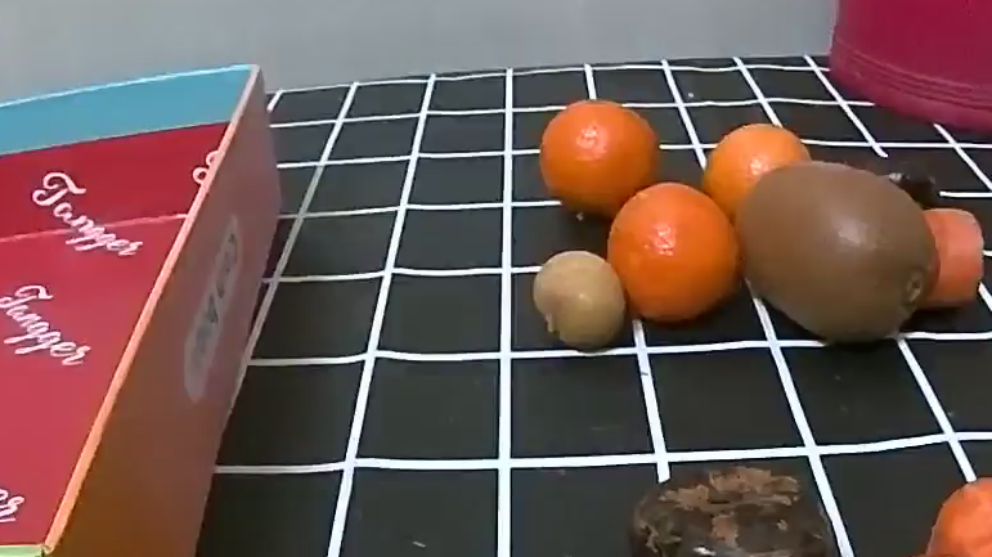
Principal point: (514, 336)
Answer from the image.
- Locate the brown kiwi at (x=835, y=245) in 3D relative to the camera. Output x, y, z in centimetres, where the axes are x right, y up, z backward.
= (9.3, 3.1, -25.3)
